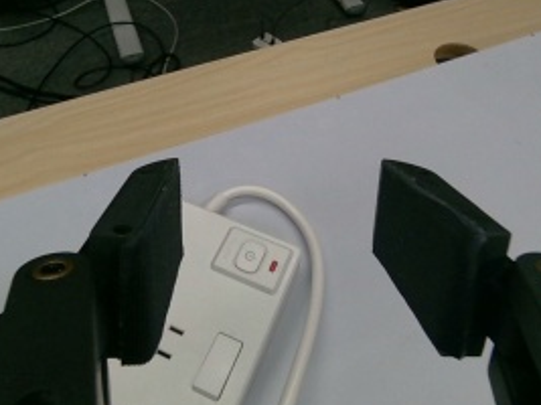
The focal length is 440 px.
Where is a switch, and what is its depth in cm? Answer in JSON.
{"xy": [213, 373], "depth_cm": 20.8}
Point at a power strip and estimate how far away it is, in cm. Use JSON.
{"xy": [177, 395], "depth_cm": 20.4}
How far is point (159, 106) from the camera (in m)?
0.370
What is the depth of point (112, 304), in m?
0.075
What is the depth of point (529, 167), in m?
0.311
